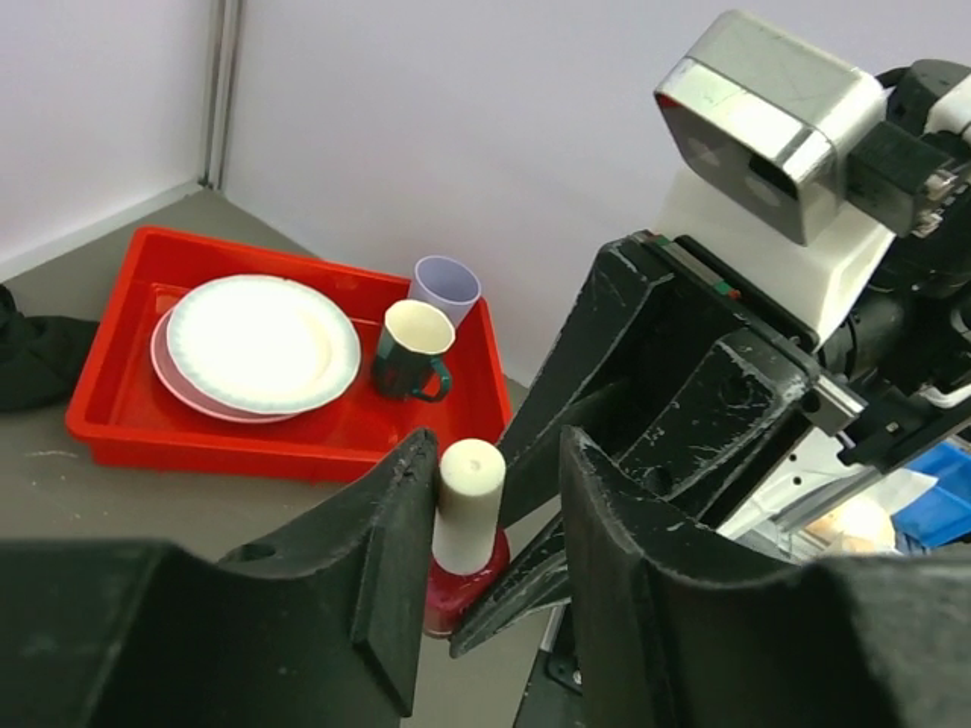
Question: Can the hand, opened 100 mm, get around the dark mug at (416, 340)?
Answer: yes

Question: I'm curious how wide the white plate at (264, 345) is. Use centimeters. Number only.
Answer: 20.7

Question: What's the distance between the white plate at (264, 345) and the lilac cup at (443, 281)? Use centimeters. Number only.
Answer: 23.7

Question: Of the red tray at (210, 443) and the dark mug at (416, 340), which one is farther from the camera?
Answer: dark mug

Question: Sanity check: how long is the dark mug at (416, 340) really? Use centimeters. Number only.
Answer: 11.6

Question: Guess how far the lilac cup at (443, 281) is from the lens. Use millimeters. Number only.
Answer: 778

